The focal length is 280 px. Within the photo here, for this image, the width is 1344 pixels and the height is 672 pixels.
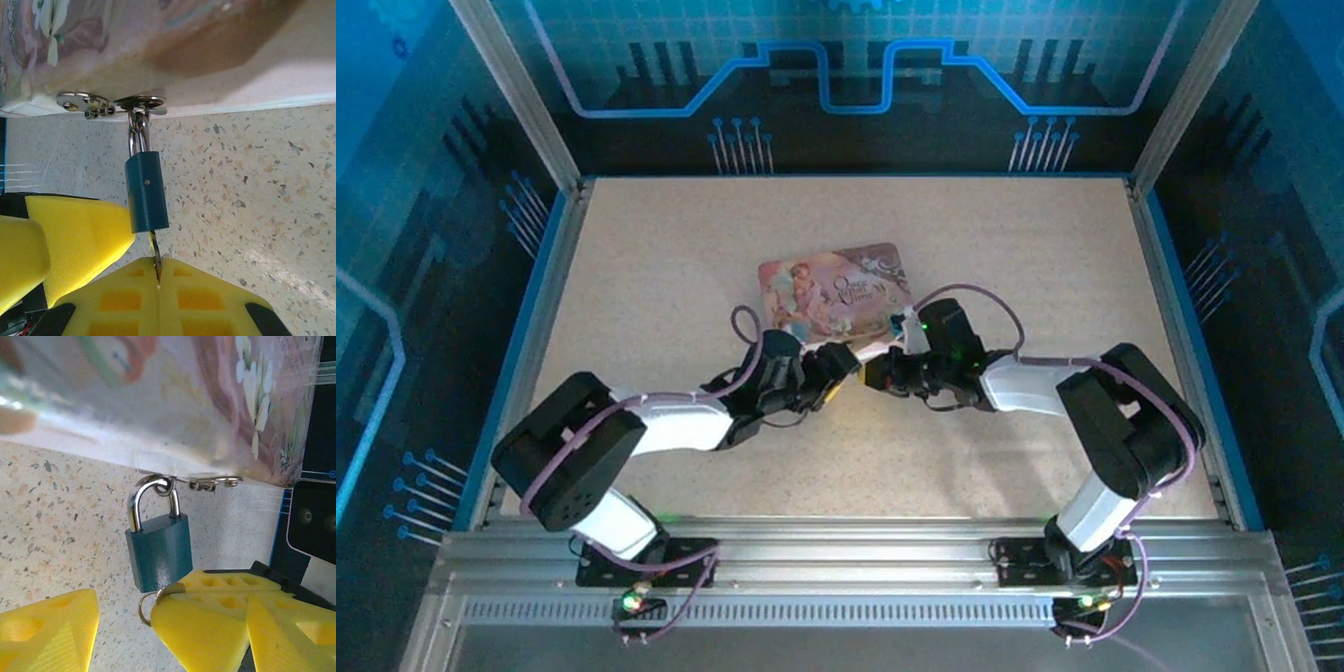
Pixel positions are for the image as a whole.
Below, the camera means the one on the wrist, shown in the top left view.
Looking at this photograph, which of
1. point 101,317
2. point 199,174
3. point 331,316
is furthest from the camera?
point 199,174

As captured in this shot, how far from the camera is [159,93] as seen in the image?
0.08 meters

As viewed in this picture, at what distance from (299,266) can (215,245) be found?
0.138ft

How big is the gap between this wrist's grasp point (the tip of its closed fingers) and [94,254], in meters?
0.04

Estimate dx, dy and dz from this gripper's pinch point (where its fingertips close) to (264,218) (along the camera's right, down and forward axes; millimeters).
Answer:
(45, -14, 28)

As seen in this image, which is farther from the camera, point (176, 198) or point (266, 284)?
point (176, 198)

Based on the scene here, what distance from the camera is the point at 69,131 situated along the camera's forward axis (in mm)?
286

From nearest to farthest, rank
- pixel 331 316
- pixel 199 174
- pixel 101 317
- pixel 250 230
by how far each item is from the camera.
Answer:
pixel 101 317 → pixel 331 316 → pixel 250 230 → pixel 199 174

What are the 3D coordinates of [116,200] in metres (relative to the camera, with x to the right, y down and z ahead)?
(-0.041, 0.026, 0.215)

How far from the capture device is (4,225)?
66 mm

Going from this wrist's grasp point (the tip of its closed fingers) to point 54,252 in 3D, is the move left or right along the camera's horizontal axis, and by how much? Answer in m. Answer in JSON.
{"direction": "left", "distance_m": 0.047}

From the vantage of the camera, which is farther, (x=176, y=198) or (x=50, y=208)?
(x=176, y=198)

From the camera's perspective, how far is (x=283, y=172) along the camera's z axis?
11.4 centimetres

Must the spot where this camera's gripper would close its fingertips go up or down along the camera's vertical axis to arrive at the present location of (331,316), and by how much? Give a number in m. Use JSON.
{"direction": "down", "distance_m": 0.018}

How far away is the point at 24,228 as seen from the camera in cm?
6.8

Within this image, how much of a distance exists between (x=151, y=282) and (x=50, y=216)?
73mm

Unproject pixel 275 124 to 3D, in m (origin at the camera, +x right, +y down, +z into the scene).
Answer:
(0.044, -0.018, 0.116)

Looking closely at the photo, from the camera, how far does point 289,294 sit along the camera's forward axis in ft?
0.37

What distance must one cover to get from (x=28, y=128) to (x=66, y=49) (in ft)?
1.28

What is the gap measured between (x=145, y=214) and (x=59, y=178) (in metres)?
0.26

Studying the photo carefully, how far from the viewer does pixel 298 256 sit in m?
0.11

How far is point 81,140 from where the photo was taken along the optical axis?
0.869 ft

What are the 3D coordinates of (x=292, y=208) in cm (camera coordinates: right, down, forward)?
(4.9, 1.6, 11.1)

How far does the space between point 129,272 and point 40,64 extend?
0.237 feet

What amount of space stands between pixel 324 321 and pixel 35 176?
387mm

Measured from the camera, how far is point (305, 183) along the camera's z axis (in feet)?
0.35

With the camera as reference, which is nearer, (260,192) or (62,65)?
(62,65)
